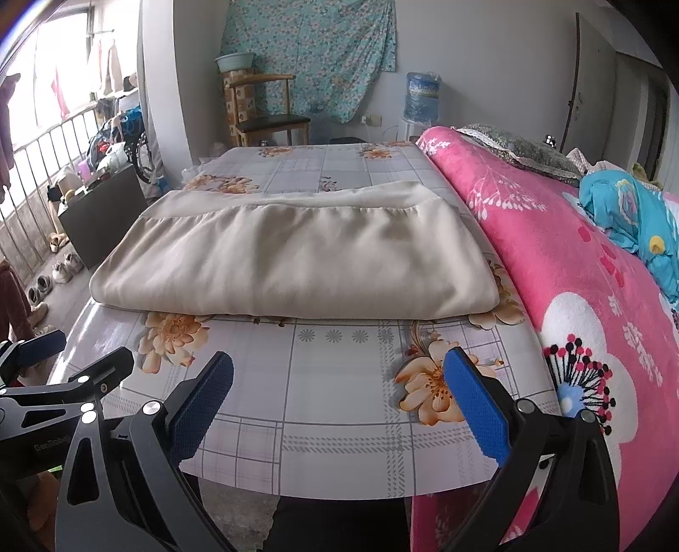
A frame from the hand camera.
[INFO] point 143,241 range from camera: 12.5 in
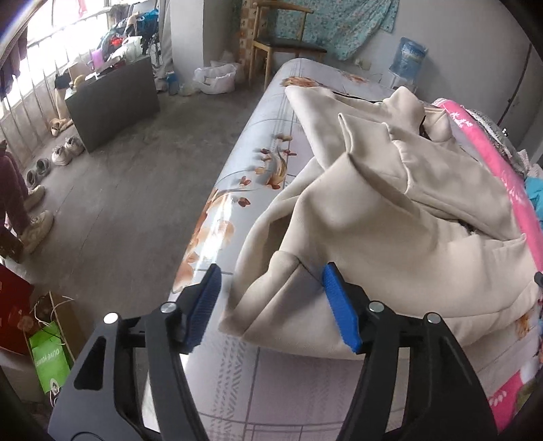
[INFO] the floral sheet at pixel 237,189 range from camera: 7.0 in
